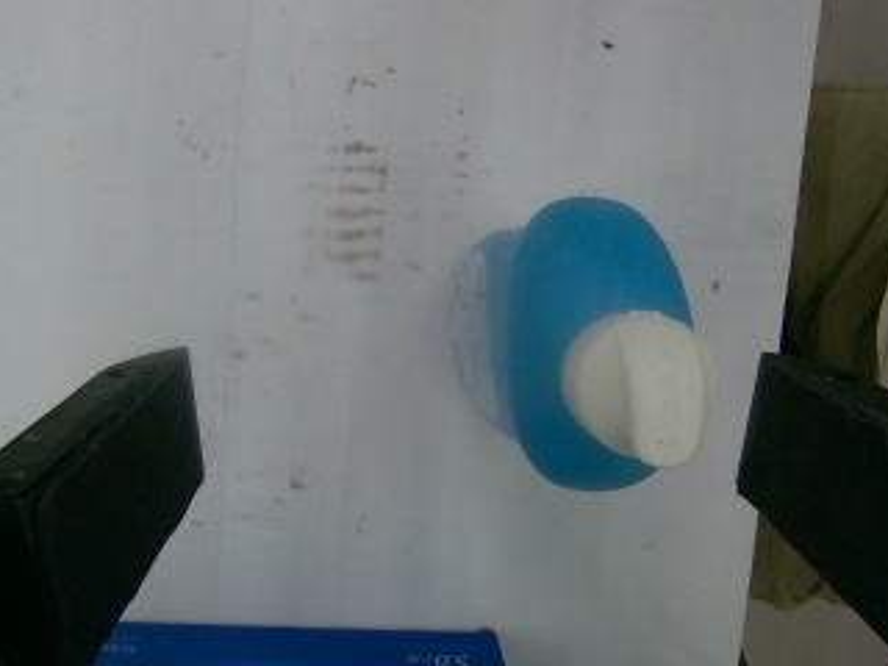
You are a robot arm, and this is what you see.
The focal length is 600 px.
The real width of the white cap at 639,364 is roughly 0.03 meters.
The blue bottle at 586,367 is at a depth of 0.14 meters.
